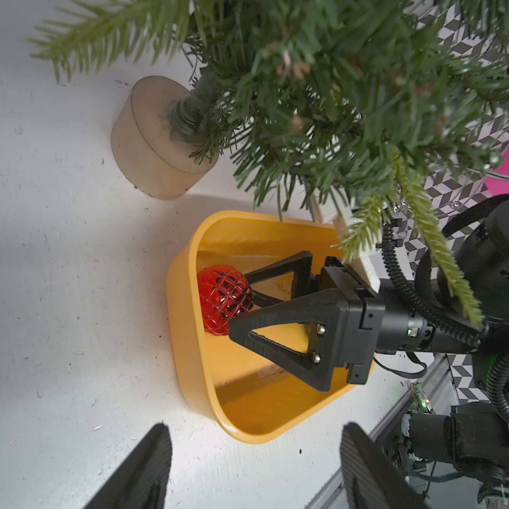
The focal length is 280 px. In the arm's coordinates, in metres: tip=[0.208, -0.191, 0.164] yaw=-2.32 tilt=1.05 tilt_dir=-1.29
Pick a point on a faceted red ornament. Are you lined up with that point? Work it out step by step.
Faceted red ornament: pixel (223, 300)
Going straight down, the gripper lands at: (96, 405)
Error right in the picture ≈ 0.070 m
Error up in the picture ≈ 0.071 m
Picture right, in the arm's axes = (cos(yaw), sin(yaw)) = (cos(-2.32), sin(-2.32)) = (-0.681, -0.732)
Picture up, in the arm's axes = (-sin(yaw), cos(yaw)) = (0.732, -0.681)
Move = error right * picture right + error up * picture up = 0.070 * (-0.681, -0.732) + 0.071 * (0.732, -0.681) = (0.004, -0.100) m
Goal = tip + move = (0.208, -0.191) + (0.004, -0.100) = (0.212, -0.291) m
Length of the move = sqrt(0.004^2 + (-0.100)^2) = 0.100 m
Lined up (within 0.02 m)? 0.100 >= 0.02, so no
